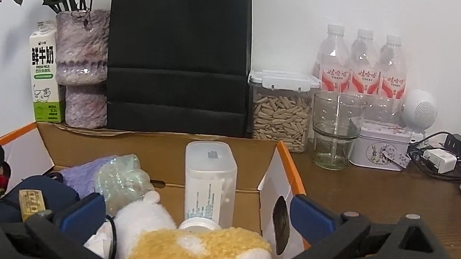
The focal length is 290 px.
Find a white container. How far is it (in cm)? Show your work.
Position in the image: (209, 162)
Endpoints: (185, 183), (235, 185)
Apparent size = √((235 − 185)² + (185 − 183)²) = 50 px
Actual size ≈ 4.0 cm
Distance from the camera = focal length × actual size / apparent size = 290 × 4.0 / 50 = 23.2 cm
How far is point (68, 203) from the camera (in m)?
0.252
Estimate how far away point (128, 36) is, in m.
0.476
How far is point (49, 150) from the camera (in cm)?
36.5
